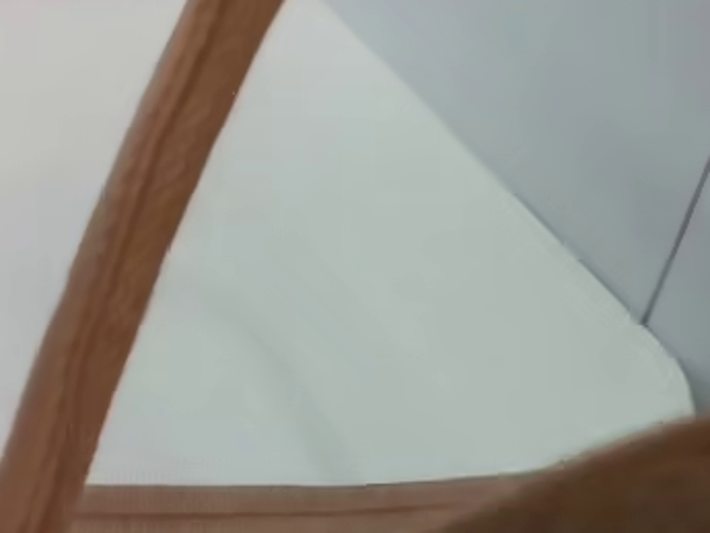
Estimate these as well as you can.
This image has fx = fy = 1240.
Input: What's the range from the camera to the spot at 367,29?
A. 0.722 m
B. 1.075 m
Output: A.
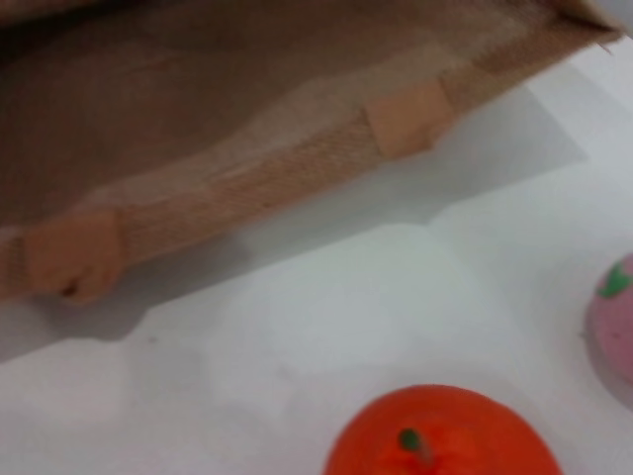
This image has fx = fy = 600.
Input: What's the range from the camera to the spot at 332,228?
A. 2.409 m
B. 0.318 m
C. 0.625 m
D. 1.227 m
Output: B.
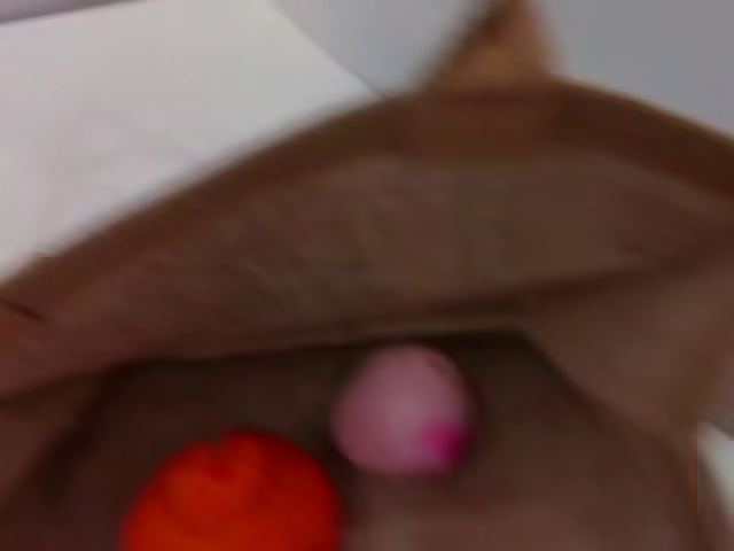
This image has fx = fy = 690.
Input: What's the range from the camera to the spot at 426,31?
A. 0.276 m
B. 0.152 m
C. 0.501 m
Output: C.
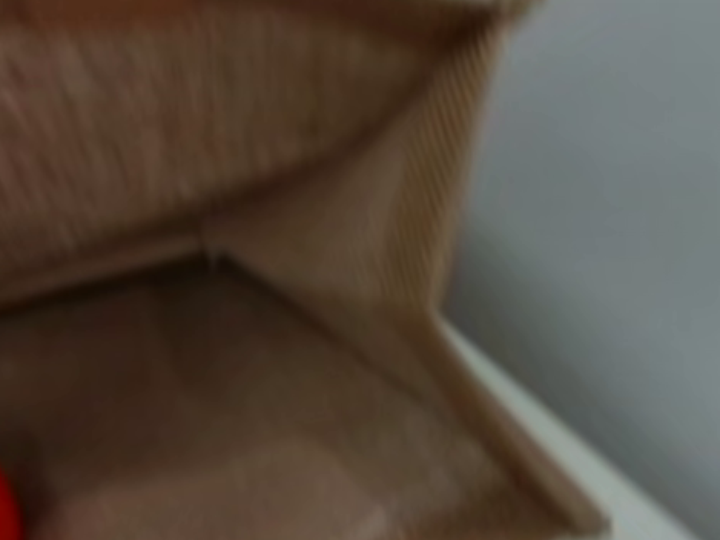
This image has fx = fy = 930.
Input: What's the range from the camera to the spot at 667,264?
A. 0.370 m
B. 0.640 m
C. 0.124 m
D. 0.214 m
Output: A.
